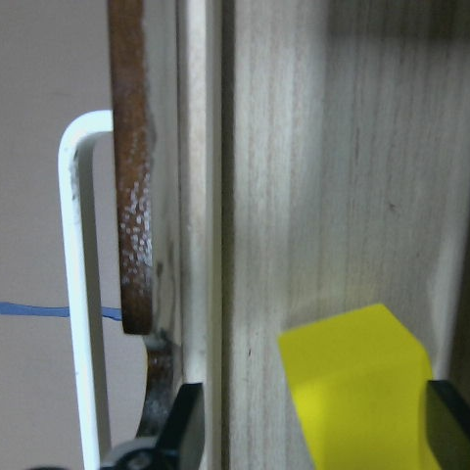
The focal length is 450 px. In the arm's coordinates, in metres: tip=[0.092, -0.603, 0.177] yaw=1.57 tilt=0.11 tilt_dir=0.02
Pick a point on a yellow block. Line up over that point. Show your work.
Yellow block: pixel (353, 383)
Where the gripper would land: (310, 382)
Offset right in the picture ~ 0.016 m
Offset up in the picture ~ 0.000 m
Picture right, in the arm's axes = (cos(yaw), sin(yaw)) = (cos(1.57), sin(1.57)) = (0.001, 1.000)
Picture up, in the arm's axes = (-sin(yaw), cos(yaw)) = (-1.000, 0.001)
Move = offset right * picture right + offset up * picture up = 0.016 * (0.001, 1.000) + 0.000 * (-1.000, 0.001) = (0.000, 0.016) m
New position = tip + move = (0.092, -0.603) + (0.000, 0.016) = (0.092, -0.587) m
Distance to move = sqrt(0.000**2 + 0.016**2) = 0.016 m
Lined up to begin with (within 0.02 m)? 0.016 < 0.02, so yes
